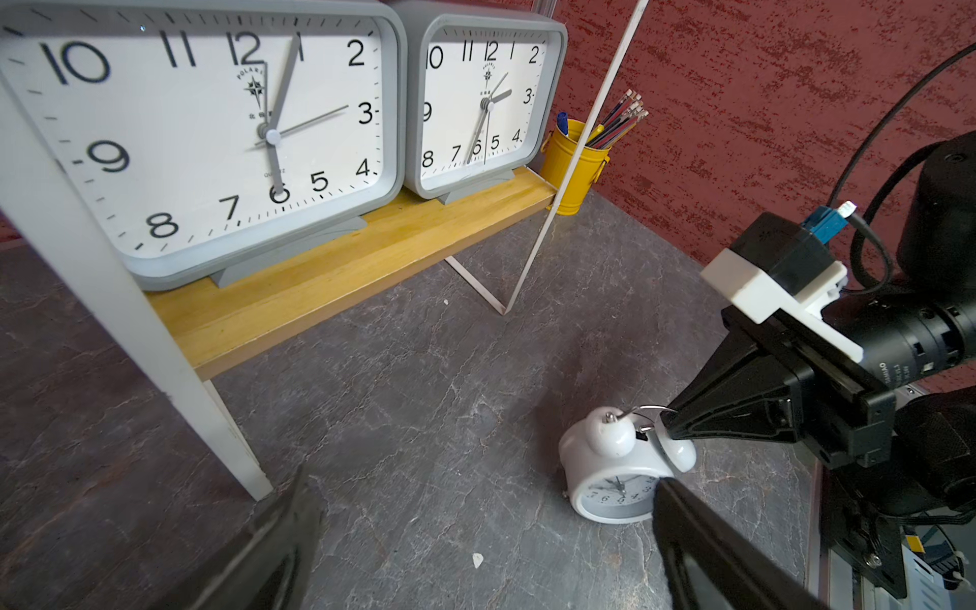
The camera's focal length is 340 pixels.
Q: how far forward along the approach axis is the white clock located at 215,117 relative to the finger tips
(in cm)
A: 9.1 centimeters
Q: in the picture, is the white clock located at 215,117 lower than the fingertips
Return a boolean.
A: false
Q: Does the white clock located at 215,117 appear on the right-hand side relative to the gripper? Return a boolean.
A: false
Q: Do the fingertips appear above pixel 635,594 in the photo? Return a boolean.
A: true
